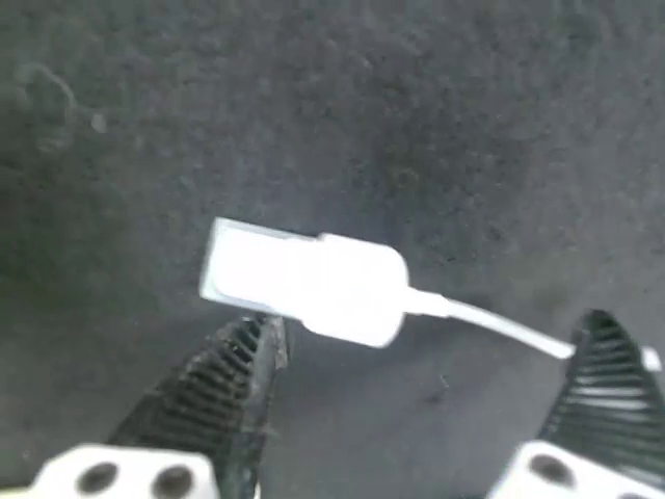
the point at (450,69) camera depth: 93 mm
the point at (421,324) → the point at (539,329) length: 44 mm
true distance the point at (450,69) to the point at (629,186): 66 mm
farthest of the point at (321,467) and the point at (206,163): The point at (321,467)
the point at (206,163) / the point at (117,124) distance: 17 mm
